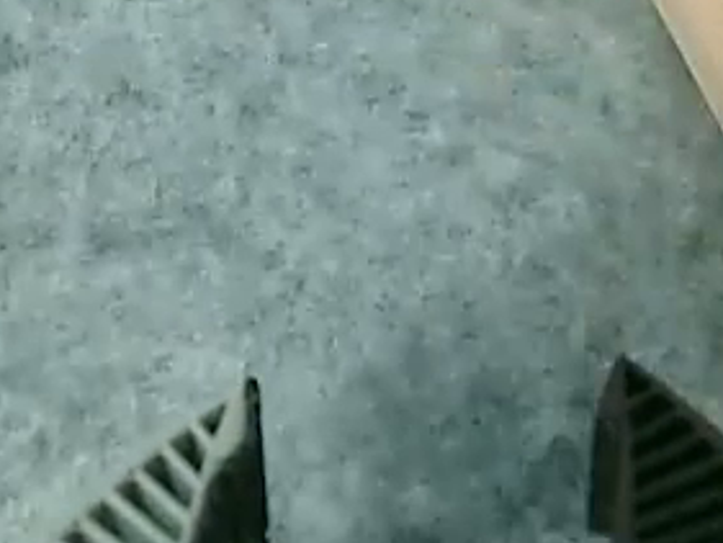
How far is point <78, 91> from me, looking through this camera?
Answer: 15.5 centimetres
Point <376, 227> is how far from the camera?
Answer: 14.5 centimetres
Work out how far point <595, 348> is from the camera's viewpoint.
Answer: 13.8 centimetres
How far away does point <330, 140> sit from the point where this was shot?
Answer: 14.8 centimetres
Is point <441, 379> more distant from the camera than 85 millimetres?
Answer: yes
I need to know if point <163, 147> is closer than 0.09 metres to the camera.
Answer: no
